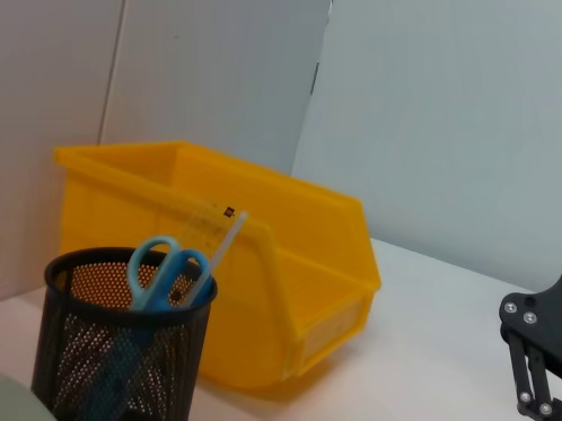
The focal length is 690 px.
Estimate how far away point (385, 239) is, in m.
0.918
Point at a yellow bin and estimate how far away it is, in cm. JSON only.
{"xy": [297, 274], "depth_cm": 56.2}
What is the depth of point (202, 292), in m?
0.357
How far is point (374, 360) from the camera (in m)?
0.556
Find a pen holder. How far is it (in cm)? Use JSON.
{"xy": [111, 364], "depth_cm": 32.0}
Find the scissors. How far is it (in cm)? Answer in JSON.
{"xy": [149, 299], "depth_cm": 36.2}
